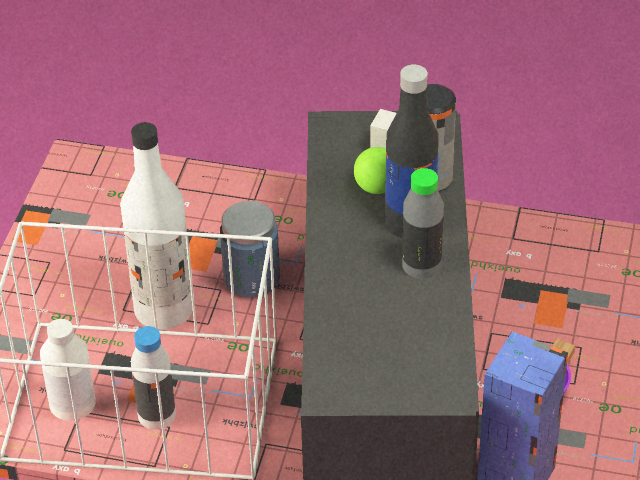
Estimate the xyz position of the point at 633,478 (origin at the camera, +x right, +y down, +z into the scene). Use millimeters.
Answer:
(365, 278, 2170)

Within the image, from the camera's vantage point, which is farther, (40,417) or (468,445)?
(40,417)

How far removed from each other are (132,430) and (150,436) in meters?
0.024

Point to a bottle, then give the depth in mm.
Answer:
(408, 144), 2110 mm

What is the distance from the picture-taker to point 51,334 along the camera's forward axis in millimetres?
2165

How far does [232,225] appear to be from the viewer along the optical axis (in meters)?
2.321

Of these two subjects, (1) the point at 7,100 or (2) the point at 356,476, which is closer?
(2) the point at 356,476

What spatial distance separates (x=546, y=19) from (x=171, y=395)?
2.124 metres

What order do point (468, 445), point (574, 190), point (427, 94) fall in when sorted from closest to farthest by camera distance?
point (468, 445) → point (427, 94) → point (574, 190)

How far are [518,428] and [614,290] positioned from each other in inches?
15.54

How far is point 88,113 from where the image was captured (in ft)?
12.844

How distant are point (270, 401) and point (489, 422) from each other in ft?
1.032

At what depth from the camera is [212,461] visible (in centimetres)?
219.9

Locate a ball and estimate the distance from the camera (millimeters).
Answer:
(371, 170), 2228 millimeters

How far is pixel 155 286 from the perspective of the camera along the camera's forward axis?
2.294 meters

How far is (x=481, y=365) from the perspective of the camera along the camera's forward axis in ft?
7.537

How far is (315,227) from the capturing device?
2.228 metres

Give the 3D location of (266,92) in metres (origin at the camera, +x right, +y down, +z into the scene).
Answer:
(-0.113, -0.313, 3.953)

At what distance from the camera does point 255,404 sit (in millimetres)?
2165
